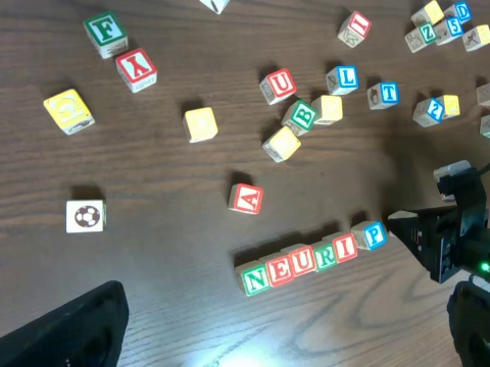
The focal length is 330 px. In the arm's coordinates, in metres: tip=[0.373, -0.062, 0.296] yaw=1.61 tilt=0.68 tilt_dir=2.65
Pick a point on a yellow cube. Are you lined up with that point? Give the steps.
Yellow cube: pixel (199, 123)
Going straight down, the gripper lands at: (180, 242)
Gap right in the picture ~ 0.011 m
Gap up in the picture ~ 0.130 m
Picture right, in the arm's axes = (cos(yaw), sin(yaw)) = (cos(1.61), sin(1.61)) = (-0.039, 0.999)
Picture up, in the arm's axes = (-sin(yaw), cos(yaw)) = (-0.999, -0.039)
Move = gap right * picture right + gap up * picture up = 0.011 * (-0.039, 0.999) + 0.130 * (-0.999, -0.039) = (-0.130, 0.006) m
New position = tip + move = (0.373, -0.062) + (-0.130, 0.006) = (0.243, -0.056) m
Distance to move = sqrt((-0.130)**2 + 0.006**2) = 0.130 m
Lined up (within 0.02 m)? 0.130 >= 0.02, so no
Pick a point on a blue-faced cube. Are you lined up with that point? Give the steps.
Blue-faced cube: pixel (342, 81)
Going straight down, the gripper lands at: (180, 242)
Gap right in the picture ~ 0.191 m
Gap up in the picture ~ 0.209 m
Picture right, in the arm's axes = (cos(yaw), sin(yaw)) = (cos(1.61), sin(1.61)) = (-0.039, 0.999)
Picture up, in the arm's axes = (-sin(yaw), cos(yaw)) = (-0.999, -0.039)
Move = gap right * picture right + gap up * picture up = 0.191 * (-0.039, 0.999) + 0.209 * (-0.999, -0.039) = (-0.216, 0.183) m
New position = tip + move = (0.373, -0.062) + (-0.216, 0.183) = (0.157, 0.121) m
Distance to move = sqrt((-0.216)**2 + 0.183**2) = 0.283 m
Lined up (within 0.02 m)? 0.283 >= 0.02, so no
